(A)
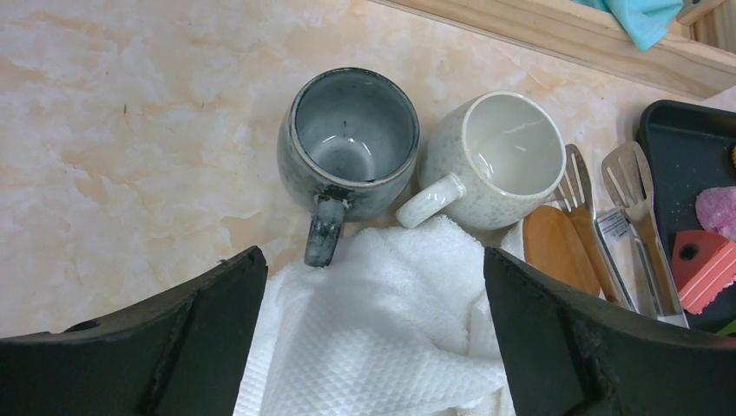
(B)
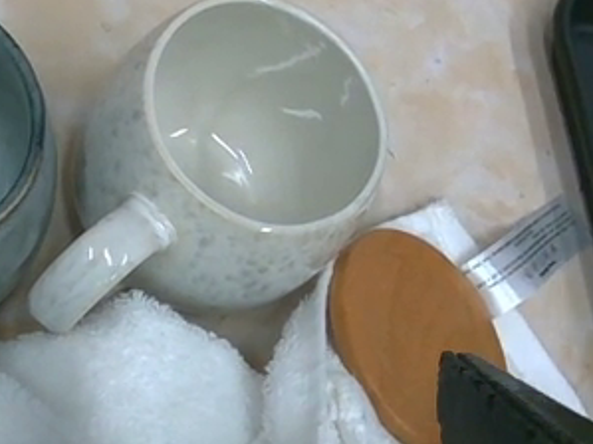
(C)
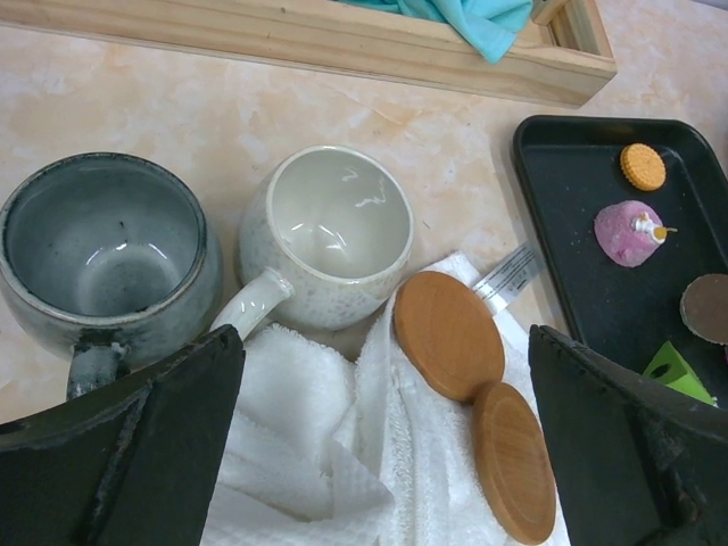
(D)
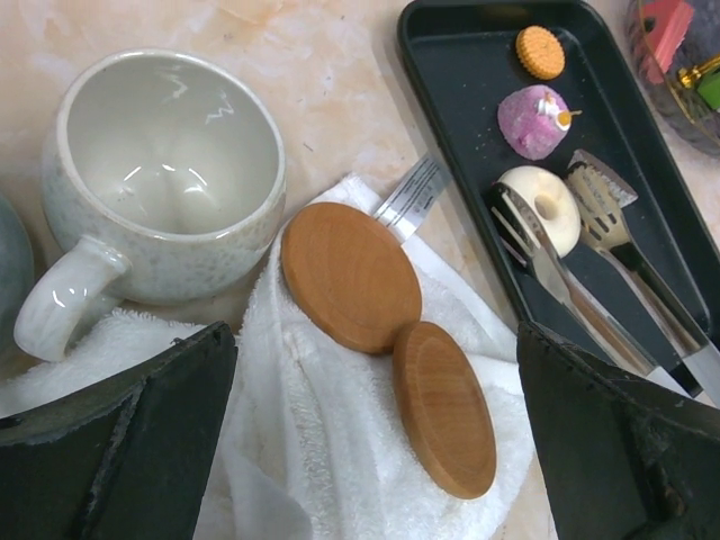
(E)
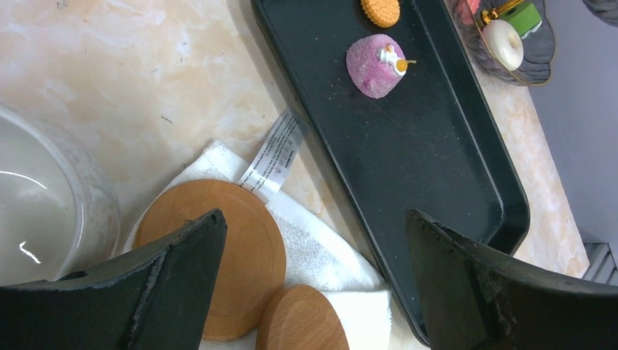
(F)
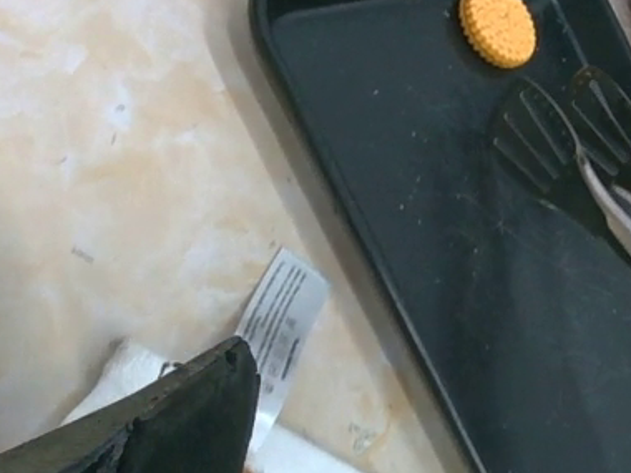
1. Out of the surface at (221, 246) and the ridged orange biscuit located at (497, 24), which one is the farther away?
the ridged orange biscuit located at (497, 24)
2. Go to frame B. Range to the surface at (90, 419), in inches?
approximately 8.9 inches
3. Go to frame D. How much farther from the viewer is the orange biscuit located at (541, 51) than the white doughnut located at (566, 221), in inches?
approximately 3.1 inches
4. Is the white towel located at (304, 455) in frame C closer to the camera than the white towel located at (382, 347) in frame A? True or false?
false
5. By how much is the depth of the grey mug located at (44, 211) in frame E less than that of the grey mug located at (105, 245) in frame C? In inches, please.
5.1 inches
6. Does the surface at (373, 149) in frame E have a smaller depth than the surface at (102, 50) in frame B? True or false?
true
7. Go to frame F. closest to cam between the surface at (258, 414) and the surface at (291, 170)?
the surface at (258, 414)
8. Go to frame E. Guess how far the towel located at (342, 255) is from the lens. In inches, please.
approximately 9.6 inches
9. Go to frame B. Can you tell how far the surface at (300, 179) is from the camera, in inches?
approximately 12.1 inches
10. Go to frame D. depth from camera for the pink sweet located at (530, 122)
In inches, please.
approximately 14.0 inches
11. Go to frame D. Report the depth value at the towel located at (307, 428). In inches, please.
approximately 7.0 inches
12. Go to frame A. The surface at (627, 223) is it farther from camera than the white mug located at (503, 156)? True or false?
true
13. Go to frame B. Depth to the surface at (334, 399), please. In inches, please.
approximately 10.2 inches
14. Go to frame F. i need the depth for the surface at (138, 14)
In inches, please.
approximately 11.2 inches
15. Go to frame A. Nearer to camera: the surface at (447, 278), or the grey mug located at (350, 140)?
the surface at (447, 278)
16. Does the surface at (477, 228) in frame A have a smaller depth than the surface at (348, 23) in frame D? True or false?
true
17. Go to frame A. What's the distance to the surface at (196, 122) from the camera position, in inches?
approximately 11.6 inches
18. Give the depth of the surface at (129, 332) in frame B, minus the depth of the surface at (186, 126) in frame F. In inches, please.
-1.5 inches
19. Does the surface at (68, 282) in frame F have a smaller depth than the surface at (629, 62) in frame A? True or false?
true
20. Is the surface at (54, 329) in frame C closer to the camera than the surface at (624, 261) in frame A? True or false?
true
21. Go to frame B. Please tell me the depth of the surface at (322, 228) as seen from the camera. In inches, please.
approximately 9.8 inches
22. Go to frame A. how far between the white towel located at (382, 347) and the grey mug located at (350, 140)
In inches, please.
approximately 7.0 inches
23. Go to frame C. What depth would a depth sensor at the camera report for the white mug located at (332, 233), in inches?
approximately 12.8 inches
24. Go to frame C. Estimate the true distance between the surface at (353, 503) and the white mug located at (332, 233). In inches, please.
approximately 6.8 inches
